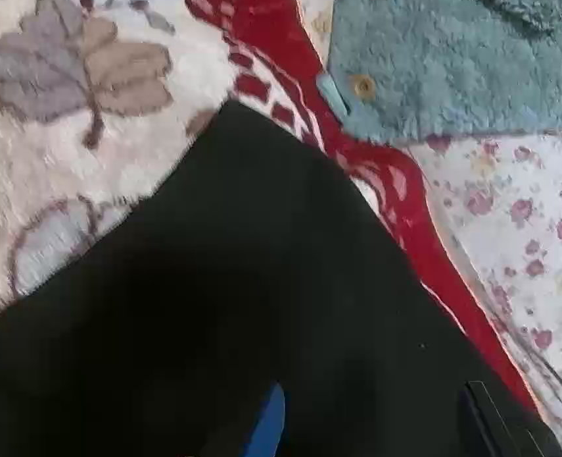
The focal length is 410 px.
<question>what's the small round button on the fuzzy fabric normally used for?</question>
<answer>fastening fabric closed</answer>
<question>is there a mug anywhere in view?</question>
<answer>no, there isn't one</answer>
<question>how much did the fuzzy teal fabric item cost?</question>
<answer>can't tell from the photo</answer>
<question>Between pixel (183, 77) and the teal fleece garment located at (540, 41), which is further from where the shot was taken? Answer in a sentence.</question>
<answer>The farther one is the teal fleece garment located at (540, 41).</answer>
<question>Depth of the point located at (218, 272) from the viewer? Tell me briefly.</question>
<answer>The depth is 17.8 cm.</answer>
